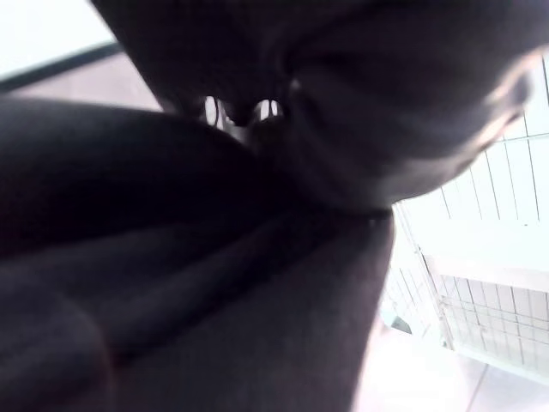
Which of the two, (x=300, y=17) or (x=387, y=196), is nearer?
(x=300, y=17)

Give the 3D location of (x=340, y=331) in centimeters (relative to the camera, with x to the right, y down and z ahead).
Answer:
(1.6, 3.2, 7.0)

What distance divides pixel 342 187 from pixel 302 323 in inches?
1.51

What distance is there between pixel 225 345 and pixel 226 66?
67mm

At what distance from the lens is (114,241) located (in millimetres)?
74

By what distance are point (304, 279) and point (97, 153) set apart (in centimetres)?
7.6

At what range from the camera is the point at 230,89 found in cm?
6.9

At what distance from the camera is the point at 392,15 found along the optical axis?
39 mm

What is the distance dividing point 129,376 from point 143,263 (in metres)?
0.03

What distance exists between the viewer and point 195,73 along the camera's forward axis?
0.225ft

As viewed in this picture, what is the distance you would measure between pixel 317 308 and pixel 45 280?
7.0 cm

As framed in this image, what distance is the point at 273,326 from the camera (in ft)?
0.21

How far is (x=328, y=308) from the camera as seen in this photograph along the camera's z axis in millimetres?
71

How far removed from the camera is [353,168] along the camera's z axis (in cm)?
6.6

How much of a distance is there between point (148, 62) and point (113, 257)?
53 mm

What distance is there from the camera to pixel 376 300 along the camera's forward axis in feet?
0.26

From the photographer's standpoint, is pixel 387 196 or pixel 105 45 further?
pixel 105 45

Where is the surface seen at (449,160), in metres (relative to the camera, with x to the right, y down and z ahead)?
(0.038, -0.012, 0.058)

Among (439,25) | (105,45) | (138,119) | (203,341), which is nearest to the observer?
(439,25)

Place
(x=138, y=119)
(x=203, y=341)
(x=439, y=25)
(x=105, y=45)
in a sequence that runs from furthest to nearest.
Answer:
(x=105, y=45) → (x=138, y=119) → (x=203, y=341) → (x=439, y=25)

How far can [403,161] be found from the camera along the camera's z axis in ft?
0.19

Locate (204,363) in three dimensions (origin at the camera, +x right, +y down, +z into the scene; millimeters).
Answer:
(-17, 32, 57)
